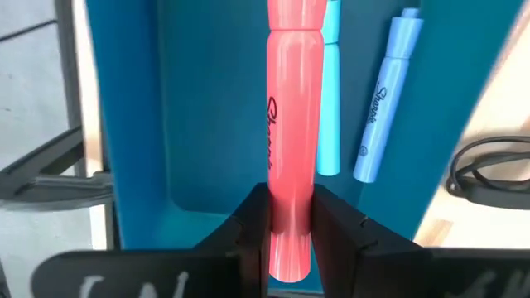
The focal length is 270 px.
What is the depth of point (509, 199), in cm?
19.8
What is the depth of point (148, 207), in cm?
20.0
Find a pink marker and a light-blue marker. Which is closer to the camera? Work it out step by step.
Pink marker: pixel (295, 45), depth ≈ 7.3 cm
Light-blue marker: pixel (406, 27), depth ≈ 16.4 cm
Compare the depths: 7.3 < 16.4
Answer: pink marker
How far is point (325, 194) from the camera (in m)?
0.092
